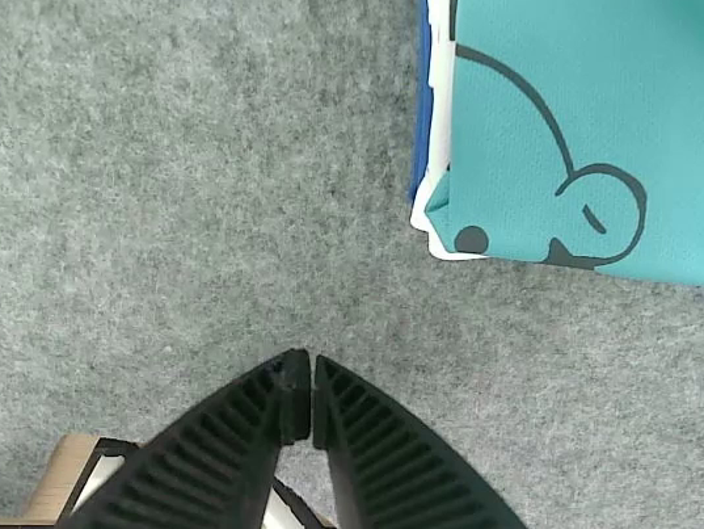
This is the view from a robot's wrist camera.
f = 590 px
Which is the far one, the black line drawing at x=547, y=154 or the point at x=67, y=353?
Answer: point at x=67, y=353
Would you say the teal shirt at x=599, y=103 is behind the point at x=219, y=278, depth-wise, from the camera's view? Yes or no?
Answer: no
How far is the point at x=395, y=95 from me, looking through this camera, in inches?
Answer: 7.9
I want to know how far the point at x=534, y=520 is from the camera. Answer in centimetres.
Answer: 27.0
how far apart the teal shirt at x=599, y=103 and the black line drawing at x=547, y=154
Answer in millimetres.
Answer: 18
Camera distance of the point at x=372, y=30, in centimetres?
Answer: 19.3
